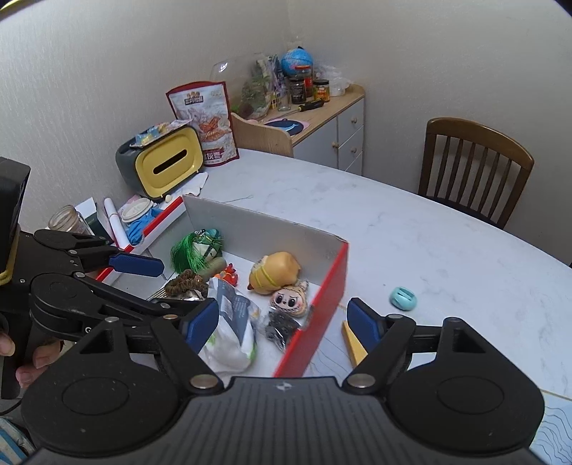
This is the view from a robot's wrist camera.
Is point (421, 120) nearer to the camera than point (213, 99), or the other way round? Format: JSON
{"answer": "point (213, 99)"}

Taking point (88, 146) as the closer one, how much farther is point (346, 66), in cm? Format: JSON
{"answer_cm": 43.5}

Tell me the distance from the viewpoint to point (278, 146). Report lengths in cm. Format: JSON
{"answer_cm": 69.1}

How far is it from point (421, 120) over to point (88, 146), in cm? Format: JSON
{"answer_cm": 118.3}

